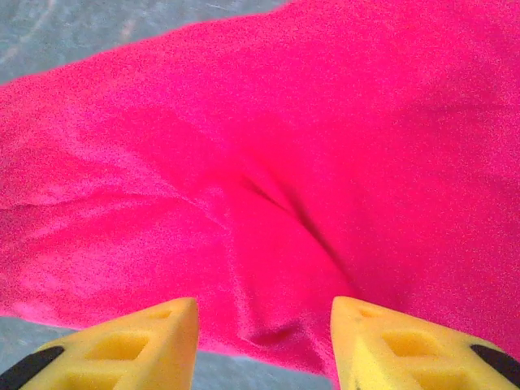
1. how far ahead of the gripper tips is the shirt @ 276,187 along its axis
9.3cm
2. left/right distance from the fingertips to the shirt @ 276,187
right: 0.7cm
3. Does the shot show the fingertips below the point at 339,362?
no
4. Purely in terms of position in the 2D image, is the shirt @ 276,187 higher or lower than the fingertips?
higher
